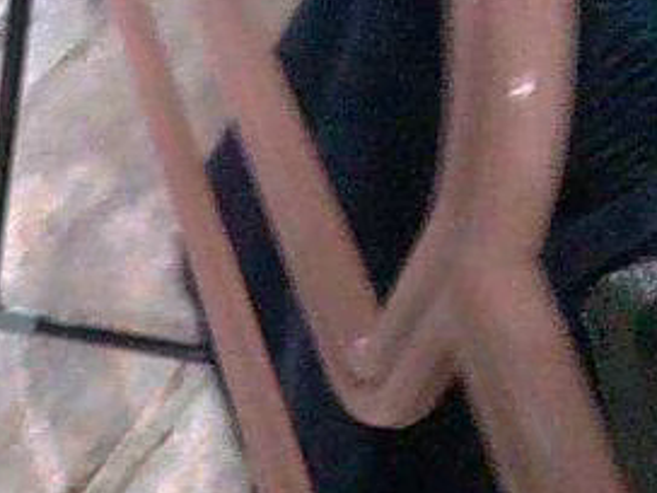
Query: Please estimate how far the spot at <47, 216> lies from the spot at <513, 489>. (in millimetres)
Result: 850 millimetres
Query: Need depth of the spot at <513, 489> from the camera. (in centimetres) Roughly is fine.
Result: 10 centimetres.
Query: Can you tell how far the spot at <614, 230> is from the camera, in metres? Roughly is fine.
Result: Depth: 0.12 metres.
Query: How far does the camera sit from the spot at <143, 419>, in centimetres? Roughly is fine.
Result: Approximately 83 centimetres.
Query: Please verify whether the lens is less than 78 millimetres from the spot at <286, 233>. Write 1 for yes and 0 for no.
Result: 0
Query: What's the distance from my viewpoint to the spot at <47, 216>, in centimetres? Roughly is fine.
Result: 90 centimetres, roughly.
